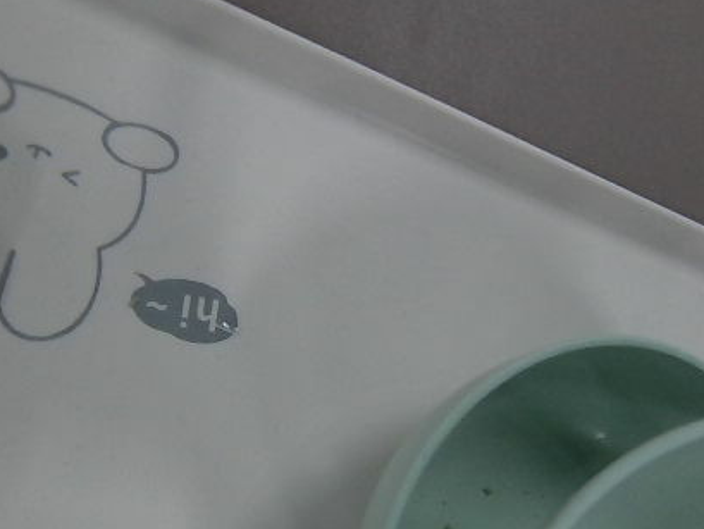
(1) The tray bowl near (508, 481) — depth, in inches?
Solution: Approximately 9.2 in
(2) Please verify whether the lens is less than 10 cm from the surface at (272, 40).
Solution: No
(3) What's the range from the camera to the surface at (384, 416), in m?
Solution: Approximately 0.236 m
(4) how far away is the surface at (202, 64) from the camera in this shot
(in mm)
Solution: Approximately 228 mm
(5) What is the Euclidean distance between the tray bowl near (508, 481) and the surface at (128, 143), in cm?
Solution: Approximately 14.4 cm
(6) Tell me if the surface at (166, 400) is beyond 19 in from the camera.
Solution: No
